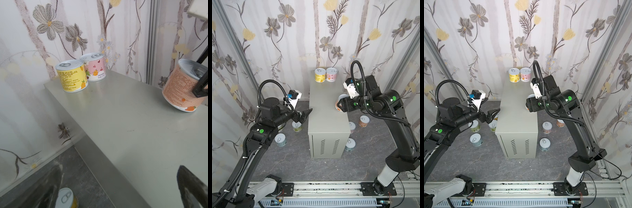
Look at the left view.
So is the tilted orange can at pixel (177, 88) left of the fingers, or right of them?
=> right
What is the depth gap between the gripper fingertips and the tilted orange can at pixel (177, 88), along the approach direction only?
=> roughly 13.1 cm
